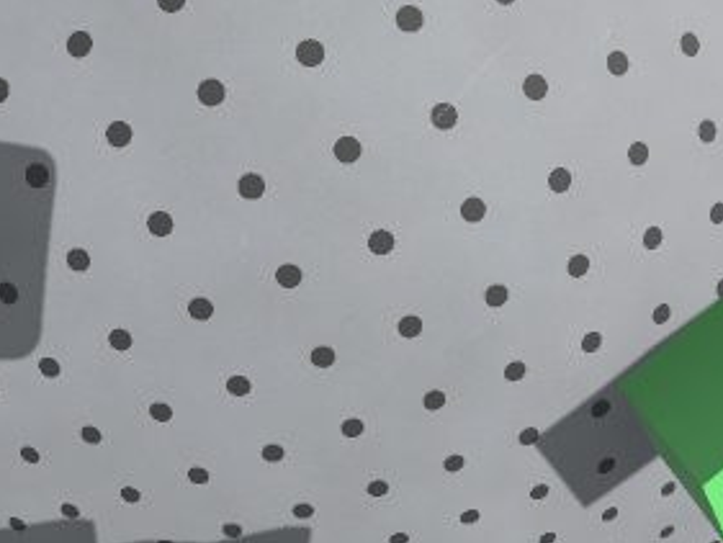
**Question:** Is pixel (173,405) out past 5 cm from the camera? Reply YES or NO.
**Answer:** YES

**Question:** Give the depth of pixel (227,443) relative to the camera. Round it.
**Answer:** 12 cm

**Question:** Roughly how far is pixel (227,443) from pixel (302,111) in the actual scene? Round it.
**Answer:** 7 cm

